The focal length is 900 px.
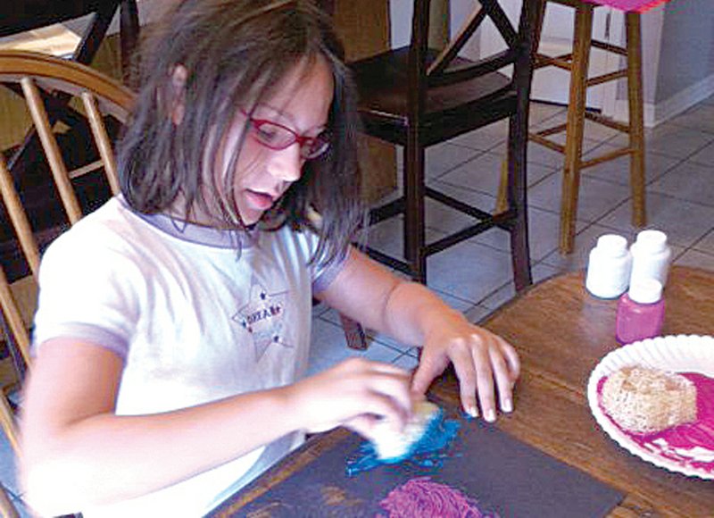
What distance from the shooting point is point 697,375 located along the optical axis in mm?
947

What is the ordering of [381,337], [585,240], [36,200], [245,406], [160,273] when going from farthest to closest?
[585,240], [381,337], [36,200], [160,273], [245,406]

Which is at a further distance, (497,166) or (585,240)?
(497,166)

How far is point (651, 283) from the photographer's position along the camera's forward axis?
1.01 metres

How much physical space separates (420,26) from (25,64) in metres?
1.03

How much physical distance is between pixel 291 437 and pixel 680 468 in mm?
432

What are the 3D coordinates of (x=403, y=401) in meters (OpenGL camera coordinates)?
(0.04, -0.13, -0.79)

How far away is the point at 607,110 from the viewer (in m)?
3.67

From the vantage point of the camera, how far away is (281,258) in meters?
1.08

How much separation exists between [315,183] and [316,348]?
1188 millimetres

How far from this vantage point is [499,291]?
7.97 ft

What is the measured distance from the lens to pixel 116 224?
3.10 feet

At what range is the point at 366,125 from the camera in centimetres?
205

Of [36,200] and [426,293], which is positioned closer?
[426,293]

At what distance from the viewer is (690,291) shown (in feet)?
3.61

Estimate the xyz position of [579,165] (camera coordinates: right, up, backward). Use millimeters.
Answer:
(642, 269, -2600)

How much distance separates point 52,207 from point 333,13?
0.92 metres

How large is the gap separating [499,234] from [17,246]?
1.58 metres

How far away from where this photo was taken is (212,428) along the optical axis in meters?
0.76

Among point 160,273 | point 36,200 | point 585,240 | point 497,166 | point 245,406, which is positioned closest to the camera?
point 245,406

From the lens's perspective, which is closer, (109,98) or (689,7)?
(109,98)

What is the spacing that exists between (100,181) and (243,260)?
27.9 inches

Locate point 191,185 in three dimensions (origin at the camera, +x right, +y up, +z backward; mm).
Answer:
(-171, 76, -933)
